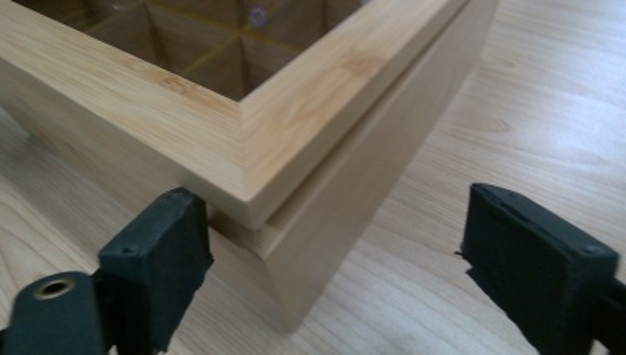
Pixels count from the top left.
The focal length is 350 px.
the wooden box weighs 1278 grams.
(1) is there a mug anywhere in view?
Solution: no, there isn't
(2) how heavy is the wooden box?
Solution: 1278 grams
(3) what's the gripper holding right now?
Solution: nothing, its jaws are open
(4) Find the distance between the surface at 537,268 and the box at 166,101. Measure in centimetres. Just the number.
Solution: 9.4
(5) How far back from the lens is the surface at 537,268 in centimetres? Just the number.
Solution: 7.0
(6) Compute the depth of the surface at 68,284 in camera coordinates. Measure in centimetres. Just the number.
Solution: 6.0
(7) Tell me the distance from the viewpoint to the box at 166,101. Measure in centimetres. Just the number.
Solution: 9.1
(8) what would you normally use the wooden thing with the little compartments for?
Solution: it's for storing small items and keeping them sorted.
